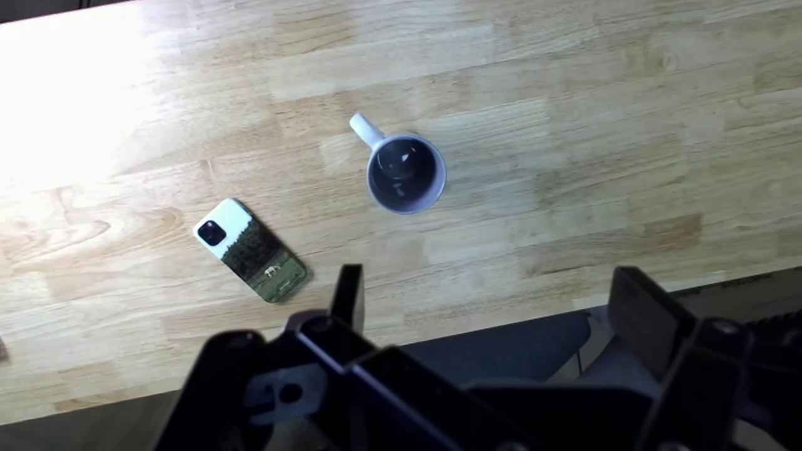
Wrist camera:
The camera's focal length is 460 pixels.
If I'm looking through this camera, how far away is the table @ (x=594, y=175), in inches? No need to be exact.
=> 25
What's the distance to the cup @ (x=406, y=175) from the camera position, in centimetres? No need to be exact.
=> 60
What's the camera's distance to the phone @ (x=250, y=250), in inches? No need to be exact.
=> 24
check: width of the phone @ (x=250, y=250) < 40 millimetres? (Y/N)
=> N.
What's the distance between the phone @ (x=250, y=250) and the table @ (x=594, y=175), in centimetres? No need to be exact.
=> 48
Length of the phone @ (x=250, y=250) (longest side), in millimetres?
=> 154
